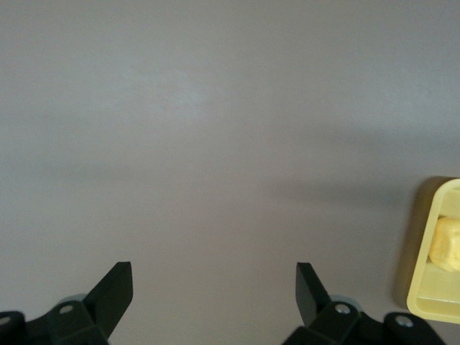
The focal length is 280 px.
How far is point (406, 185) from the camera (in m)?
0.47
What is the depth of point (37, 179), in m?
0.54
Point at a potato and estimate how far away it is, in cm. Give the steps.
Location: (446, 244)
Opposite edges: (444, 217), (444, 269)
Apparent span = 269 − 217 = 52 px
Physical span ≈ 8.5 cm
Depth = focal length × physical span ÷ apparent span = 280 × 8.5 ÷ 52 = 45.8 cm
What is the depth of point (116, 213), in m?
0.54
